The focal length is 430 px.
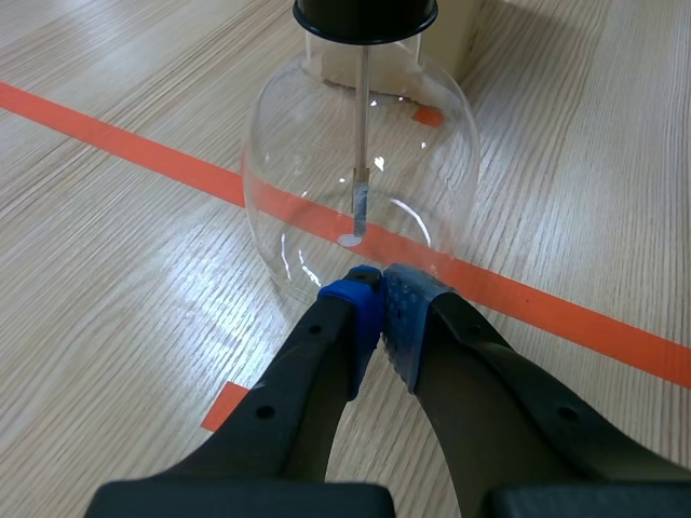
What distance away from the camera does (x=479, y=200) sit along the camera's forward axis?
9.07 inches

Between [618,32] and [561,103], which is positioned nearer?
[561,103]

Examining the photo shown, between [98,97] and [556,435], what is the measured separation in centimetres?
32.0

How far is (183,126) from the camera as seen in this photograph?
0.26 metres

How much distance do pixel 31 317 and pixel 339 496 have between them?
0.648 ft

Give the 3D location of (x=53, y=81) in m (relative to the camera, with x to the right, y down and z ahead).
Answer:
(-0.202, -0.127, 0.287)

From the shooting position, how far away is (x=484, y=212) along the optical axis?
225 millimetres

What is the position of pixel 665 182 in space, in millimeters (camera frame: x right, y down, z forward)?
(181, -48, 239)

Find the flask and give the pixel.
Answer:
(363,182)

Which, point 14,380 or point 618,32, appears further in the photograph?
point 618,32

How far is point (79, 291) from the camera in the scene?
0.639 feet

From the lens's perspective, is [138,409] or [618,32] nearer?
[138,409]

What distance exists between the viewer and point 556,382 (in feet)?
0.27

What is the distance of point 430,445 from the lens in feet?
0.52

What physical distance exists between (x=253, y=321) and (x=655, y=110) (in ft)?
0.96

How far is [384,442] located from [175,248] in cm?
13.4

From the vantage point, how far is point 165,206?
0.22 meters

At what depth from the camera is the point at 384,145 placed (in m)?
0.14
